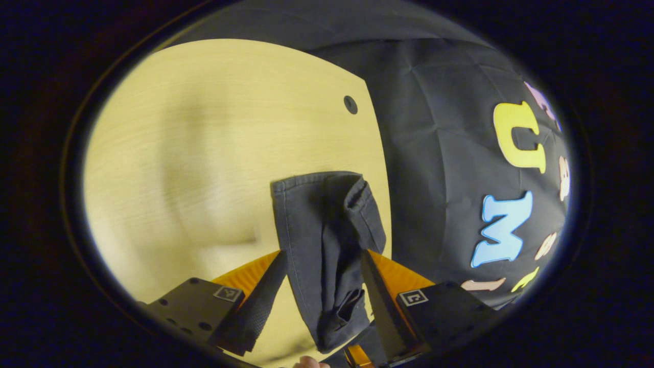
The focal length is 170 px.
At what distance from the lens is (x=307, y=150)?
0.885 feet

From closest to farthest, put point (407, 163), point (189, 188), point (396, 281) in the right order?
1. point (396, 281)
2. point (189, 188)
3. point (407, 163)

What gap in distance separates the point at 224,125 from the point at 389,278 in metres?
0.249

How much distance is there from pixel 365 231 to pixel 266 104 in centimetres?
26.7

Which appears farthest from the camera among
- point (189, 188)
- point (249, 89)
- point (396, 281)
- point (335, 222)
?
point (335, 222)

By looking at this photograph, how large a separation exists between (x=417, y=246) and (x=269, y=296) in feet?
2.595

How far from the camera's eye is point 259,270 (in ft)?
0.345

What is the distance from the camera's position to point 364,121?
0.439 m

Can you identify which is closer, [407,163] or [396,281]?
[396,281]

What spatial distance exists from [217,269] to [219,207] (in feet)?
0.298

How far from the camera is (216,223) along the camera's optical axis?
0.155 meters

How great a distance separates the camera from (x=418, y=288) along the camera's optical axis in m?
0.074

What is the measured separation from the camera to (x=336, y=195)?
0.261m

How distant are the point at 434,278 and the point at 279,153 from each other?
39.36 inches

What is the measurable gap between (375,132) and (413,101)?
0.323 meters

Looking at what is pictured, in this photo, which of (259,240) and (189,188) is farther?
(259,240)

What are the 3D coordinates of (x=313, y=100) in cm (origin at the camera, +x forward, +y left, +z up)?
(28.5, 2.4, 19.5)

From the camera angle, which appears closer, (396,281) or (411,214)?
(396,281)

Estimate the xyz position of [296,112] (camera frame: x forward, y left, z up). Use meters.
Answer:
(0.253, 0.051, 0.146)

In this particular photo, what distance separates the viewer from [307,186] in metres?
0.253

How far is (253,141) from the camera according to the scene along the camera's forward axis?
0.649ft

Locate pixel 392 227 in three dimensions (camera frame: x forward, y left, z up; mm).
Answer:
(721, -321, -224)

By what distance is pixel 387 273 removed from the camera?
10.1 cm
